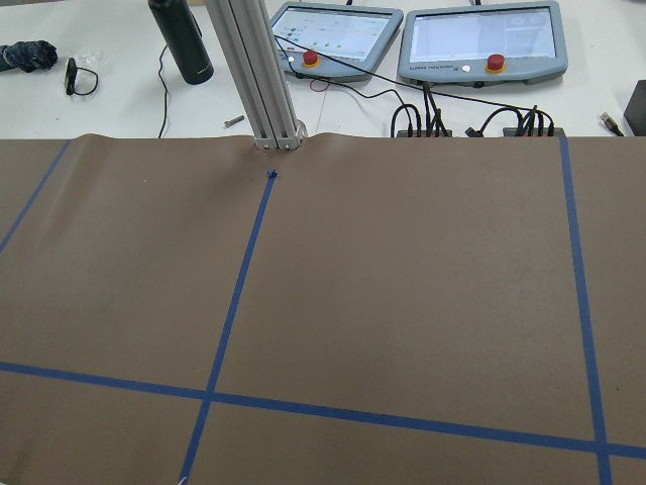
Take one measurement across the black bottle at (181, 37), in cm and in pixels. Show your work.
Real span ≈ 6.9 cm
Edges: (168, 44), (198, 30)
Apparent span = √((198 − 168)² + (44 − 30)²) = 33 px
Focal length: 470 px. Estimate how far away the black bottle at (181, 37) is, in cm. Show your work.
Distance = focal length × real span ÷ apparent span = 470 × 6.9 ÷ 33 = 98.3 cm
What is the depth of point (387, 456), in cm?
45.2
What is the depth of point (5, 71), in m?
1.205
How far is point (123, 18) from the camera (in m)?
1.255
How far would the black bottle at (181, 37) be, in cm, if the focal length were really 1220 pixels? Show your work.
Distance = focal length × real span ÷ apparent span = 1220 × 6.9 ÷ 33 = 255.1 cm
